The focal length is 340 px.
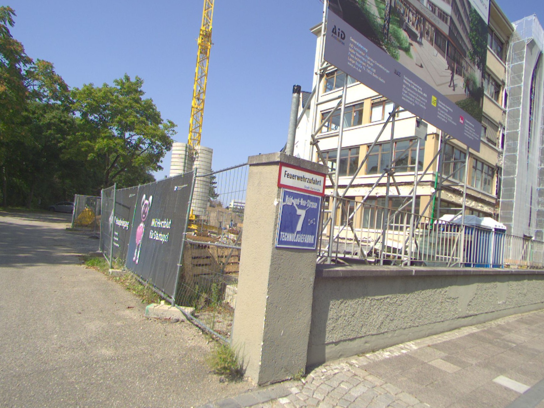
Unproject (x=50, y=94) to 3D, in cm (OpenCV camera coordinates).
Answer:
(-1616, -769, 2561)

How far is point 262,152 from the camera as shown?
3.37 meters

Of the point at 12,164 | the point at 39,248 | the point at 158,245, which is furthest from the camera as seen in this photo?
the point at 12,164

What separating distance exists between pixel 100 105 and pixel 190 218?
26850 mm

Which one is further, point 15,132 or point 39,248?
point 15,132

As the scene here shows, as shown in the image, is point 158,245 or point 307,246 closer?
point 307,246

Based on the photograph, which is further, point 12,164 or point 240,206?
point 12,164

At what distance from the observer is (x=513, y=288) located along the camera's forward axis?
6975 millimetres

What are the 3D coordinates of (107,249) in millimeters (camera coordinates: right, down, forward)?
(-4149, 1104, 8709)

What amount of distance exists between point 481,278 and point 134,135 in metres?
28.2

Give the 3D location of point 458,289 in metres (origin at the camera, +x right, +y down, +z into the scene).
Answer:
(3.05, 1.34, 5.31)

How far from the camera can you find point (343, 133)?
14.8ft

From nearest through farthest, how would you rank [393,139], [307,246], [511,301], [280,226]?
[280,226] < [307,246] < [393,139] < [511,301]

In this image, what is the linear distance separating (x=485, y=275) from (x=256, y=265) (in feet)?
25.6

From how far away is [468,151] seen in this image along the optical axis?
22.5 feet

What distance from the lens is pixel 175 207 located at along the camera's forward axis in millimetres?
5330

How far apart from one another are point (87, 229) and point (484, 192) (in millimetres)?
30432

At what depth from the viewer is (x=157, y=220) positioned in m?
6.01

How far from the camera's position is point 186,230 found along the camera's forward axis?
4.76 meters

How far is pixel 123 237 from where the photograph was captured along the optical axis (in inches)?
321

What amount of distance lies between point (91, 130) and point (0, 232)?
17.4 meters

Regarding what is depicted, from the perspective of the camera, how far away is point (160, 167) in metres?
28.5

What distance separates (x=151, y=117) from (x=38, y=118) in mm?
13144
